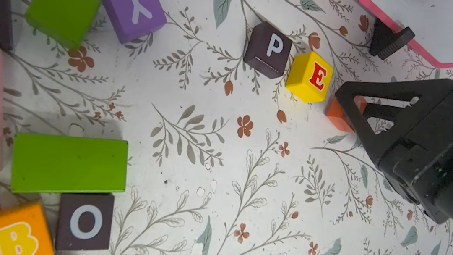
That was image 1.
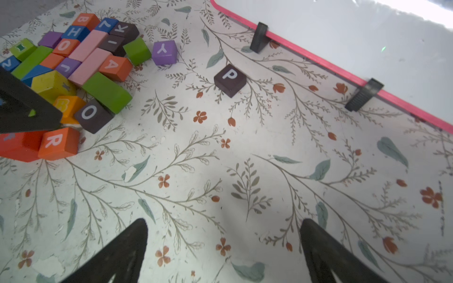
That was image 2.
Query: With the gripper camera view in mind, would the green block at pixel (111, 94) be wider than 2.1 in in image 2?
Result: No.
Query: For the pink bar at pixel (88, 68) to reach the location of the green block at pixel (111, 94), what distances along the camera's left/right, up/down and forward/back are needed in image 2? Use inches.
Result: 1.9 in to the right / 1.6 in down / 0.9 in back.
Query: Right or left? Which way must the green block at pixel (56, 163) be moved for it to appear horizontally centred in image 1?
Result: Right.
